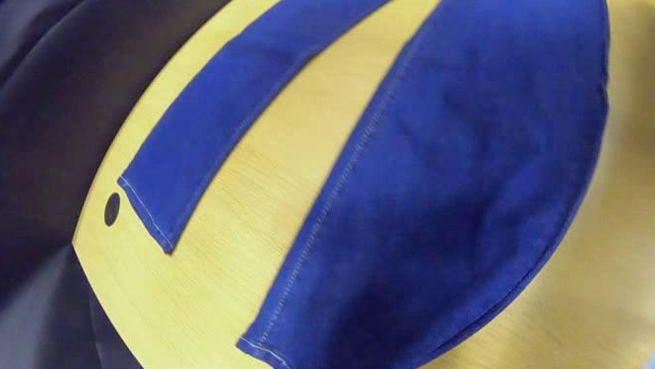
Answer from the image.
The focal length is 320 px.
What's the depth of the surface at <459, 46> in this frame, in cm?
23.3 centimeters
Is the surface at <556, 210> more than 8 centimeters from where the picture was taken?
yes
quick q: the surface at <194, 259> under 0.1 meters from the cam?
no
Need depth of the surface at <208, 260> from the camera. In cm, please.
25.4 centimeters
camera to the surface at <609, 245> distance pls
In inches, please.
5.4 inches
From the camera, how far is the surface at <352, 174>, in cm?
22.5 centimeters
